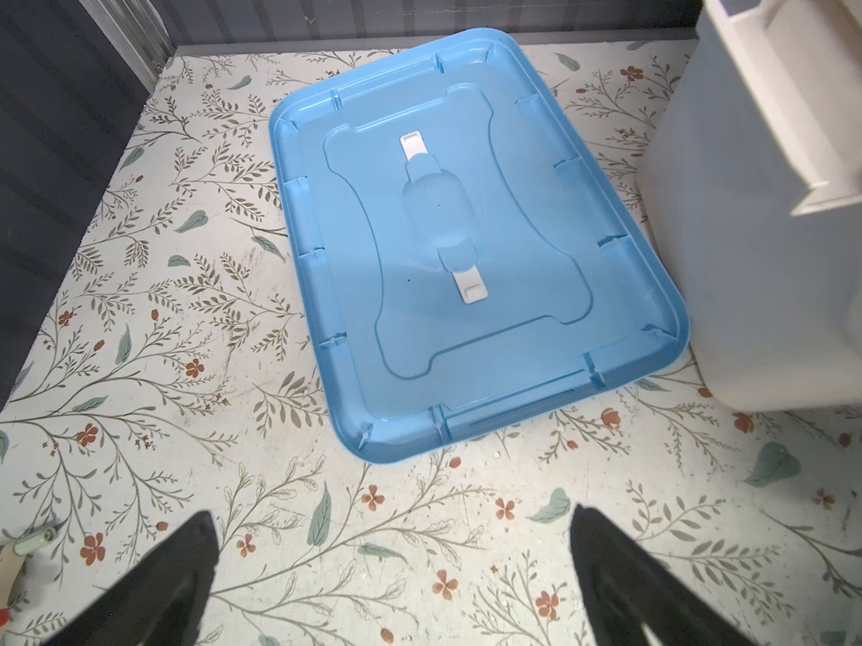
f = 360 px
| Image up/down needed from the tool axis for the white bin at x=793, y=270 | up |
| the blue lid at x=492, y=299 side-to-side offset relative to the gripper (m; use signs: + is right) | +0.075 |
| the white bin at x=793, y=270 left/right of gripper | right |
| forward gap from the fingertips along the gripper's axis to the blue lid at x=492, y=299 (m) | 0.185 |
| fingertip approach distance the white bin at x=793, y=270 (m) | 0.086 |
